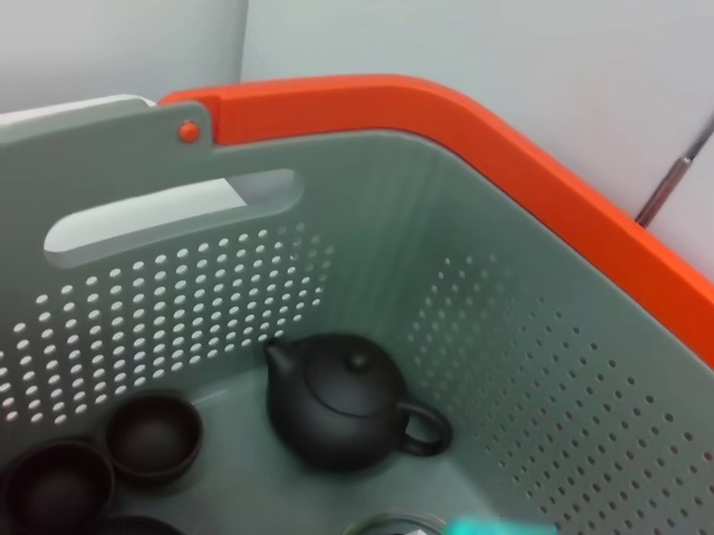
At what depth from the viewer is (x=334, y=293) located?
39.3 cm

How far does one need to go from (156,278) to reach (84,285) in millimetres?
34

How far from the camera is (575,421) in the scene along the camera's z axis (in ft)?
1.056

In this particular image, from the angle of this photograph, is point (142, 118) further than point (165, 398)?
No

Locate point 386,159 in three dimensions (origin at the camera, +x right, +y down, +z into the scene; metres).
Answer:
(0.011, -0.054, 0.331)

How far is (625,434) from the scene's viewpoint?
30.2cm

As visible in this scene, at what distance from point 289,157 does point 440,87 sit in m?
0.078

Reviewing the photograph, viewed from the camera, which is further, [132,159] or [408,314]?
[408,314]

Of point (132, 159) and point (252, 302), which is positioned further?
point (252, 302)

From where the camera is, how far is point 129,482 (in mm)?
340

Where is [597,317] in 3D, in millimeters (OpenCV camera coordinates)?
(100, 20, 293)

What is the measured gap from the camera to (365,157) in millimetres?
327

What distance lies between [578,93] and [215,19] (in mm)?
397

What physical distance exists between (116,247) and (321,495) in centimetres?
17.6

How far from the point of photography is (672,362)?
0.895ft

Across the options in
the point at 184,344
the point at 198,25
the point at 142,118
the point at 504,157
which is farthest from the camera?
the point at 198,25

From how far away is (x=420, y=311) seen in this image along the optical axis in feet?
1.247

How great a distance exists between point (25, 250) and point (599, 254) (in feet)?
0.742

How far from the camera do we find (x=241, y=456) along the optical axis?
0.375 m

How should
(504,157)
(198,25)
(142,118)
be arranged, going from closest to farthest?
(142,118)
(504,157)
(198,25)

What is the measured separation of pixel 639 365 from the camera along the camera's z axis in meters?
0.284

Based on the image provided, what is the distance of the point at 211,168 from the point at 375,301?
14.5 cm

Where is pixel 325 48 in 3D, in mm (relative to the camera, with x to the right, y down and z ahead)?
(-28, -162, 494)
